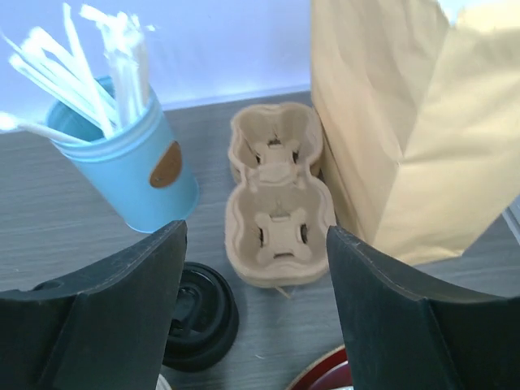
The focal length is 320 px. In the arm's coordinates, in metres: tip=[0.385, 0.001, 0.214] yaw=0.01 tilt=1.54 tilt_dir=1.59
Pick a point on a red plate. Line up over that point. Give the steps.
Red plate: at (329, 373)
Going straight down, the gripper lands at: (285, 339)
Error right in the image ≈ 0.039 m
Error up in the image ≈ -0.031 m
Image right, in the arm's axes = (cos(yaw), sin(yaw)) = (cos(0.01), sin(0.01)) = (1.000, 0.010)
Image up, in the arm's axes = (-sin(yaw), cos(yaw)) = (-0.010, 1.000)
Move = error right · image right + error up · image up = 0.039 · (1.000, 0.010) + (-0.031) · (-0.010, 1.000) = (0.039, -0.031) m
Goal = tip + move = (0.385, 0.001) + (0.039, -0.031) = (0.424, -0.030) m
Length of the move = √(0.039² + (-0.031)²) = 0.050 m
Lined up to begin with (within 0.02 m)? 0.050 ≥ 0.02, so no
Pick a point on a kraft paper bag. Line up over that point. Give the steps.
Kraft paper bag: at (416, 91)
Going straight down, the gripper lands at: (285, 339)
Error right in the image ≈ 0.082 m
Error up in the image ≈ 0.053 m
Image right, in the arm's axes = (cos(yaw), sin(yaw)) = (cos(0.01), sin(0.01)) = (1.000, 0.010)
Image up, in the arm's axes = (-sin(yaw), cos(yaw)) = (-0.010, 1.000)
Move = error right · image right + error up · image up = 0.082 · (1.000, 0.010) + 0.053 · (-0.010, 1.000) = (0.081, 0.054) m
Goal = tip + move = (0.385, 0.001) + (0.081, 0.054) = (0.466, 0.055) m
Length of the move = √(0.081² + 0.054²) = 0.097 m
Lined up to begin with (within 0.02 m)? 0.097 ≥ 0.02, so no
